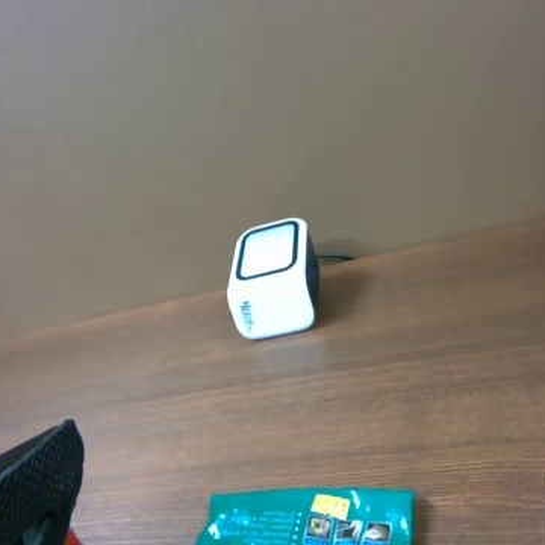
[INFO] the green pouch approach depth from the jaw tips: 128 mm.
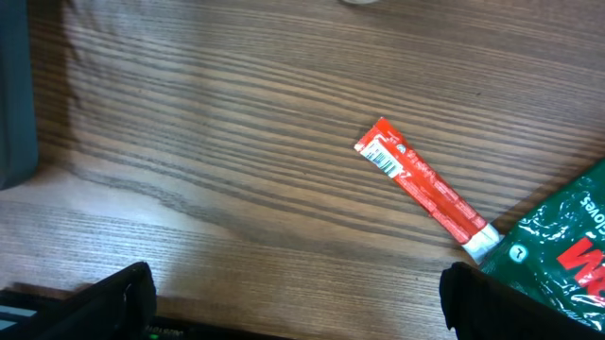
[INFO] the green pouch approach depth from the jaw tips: 120 mm.
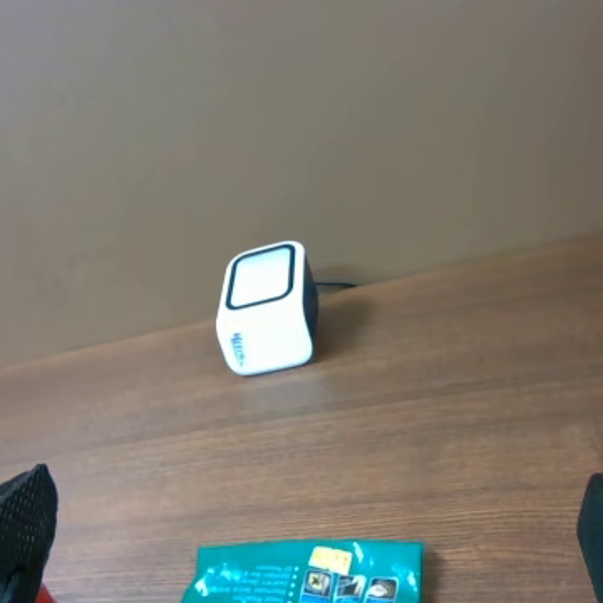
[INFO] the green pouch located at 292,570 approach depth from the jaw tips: 129 mm.
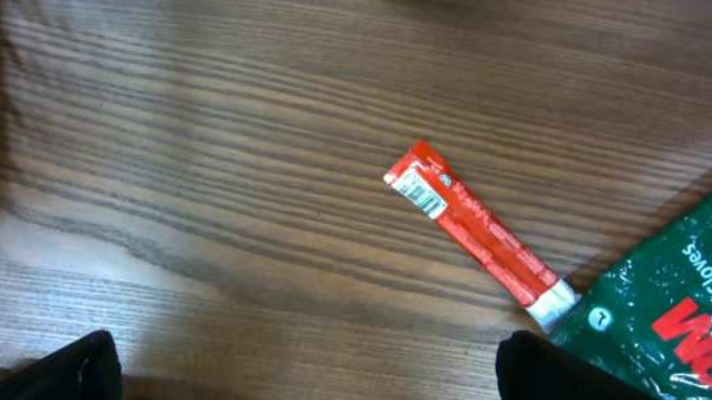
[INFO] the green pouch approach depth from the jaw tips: 121 mm.
